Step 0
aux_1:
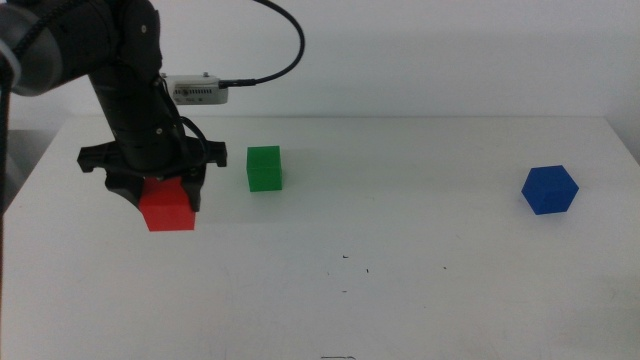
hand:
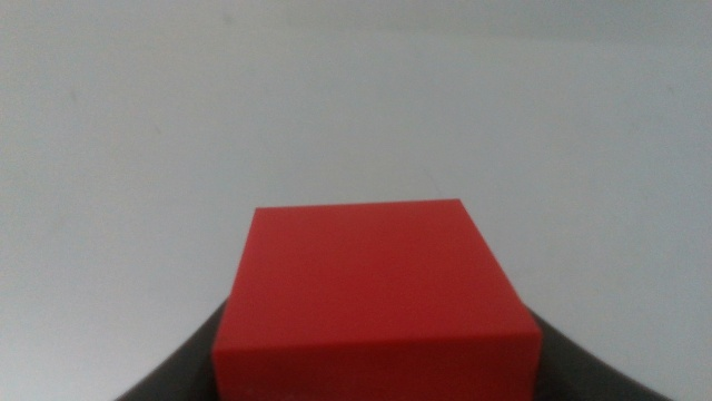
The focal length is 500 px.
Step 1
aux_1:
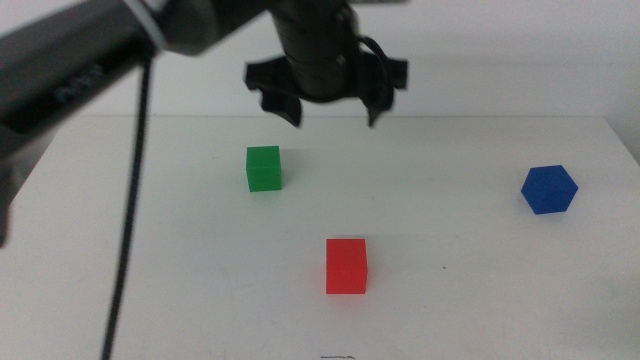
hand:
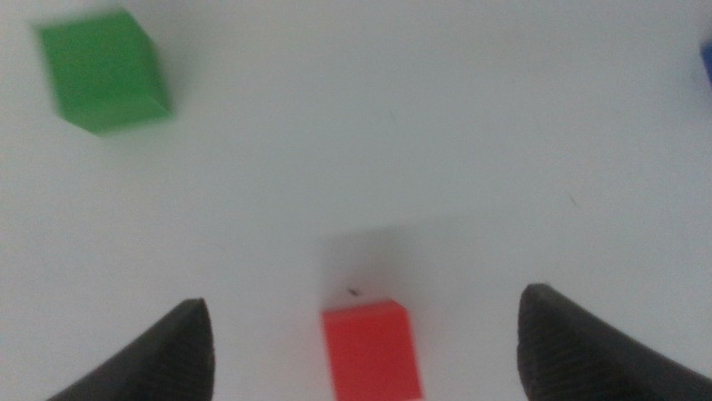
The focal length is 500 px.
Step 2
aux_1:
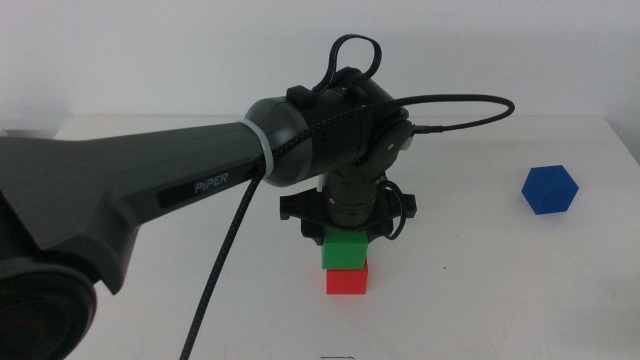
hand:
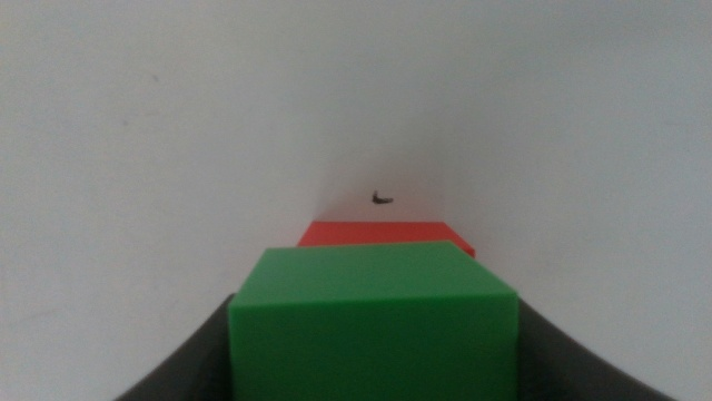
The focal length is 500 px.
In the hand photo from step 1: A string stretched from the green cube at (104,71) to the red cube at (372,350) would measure 21.1 cm.
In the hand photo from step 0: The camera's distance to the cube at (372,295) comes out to 8.7 cm.
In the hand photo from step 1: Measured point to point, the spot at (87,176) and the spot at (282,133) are 12.7 cm apart.
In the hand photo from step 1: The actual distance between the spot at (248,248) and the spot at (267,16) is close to 15.5 cm.
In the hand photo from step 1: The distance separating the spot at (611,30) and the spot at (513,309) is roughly 20.9 cm.
